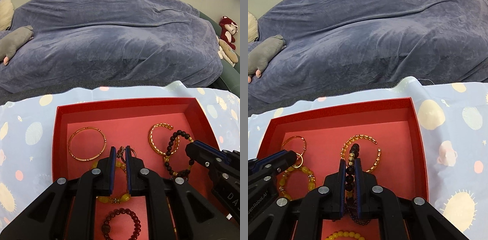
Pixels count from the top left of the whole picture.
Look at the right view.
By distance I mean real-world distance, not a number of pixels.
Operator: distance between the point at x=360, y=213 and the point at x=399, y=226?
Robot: 2.3 cm
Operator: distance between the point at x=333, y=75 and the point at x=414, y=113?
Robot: 61.0 cm
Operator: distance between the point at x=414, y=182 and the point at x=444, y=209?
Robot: 5.3 cm
